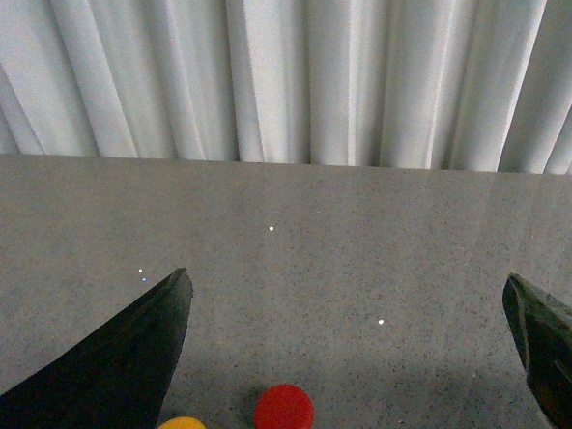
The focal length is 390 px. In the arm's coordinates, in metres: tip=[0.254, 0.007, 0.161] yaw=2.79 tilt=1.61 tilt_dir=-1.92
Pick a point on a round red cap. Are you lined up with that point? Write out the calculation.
Round red cap: at (282, 409)
Spot straight below the gripper: below the image
Error right in the image ≈ -0.021 m
Error up in the image ≈ 0.072 m
Image right, in the arm's axes = (cos(yaw), sin(yaw)) = (cos(2.79), sin(2.79)) = (-0.939, 0.344)
Image up, in the arm's axes = (-sin(yaw), cos(yaw)) = (-0.344, -0.939)
Move = error right × image right + error up × image up = -0.021 × (-0.939, 0.344) + 0.072 × (-0.344, -0.939) = (-0.005, -0.075) m
New position = tip + move = (0.254, 0.007) + (-0.005, -0.075) = (0.249, -0.068) m
Distance to move = √((-0.005)² + (-0.075)²) = 0.075 m
Lined up (within 0.02 m)? 0.075 ≥ 0.02, so no
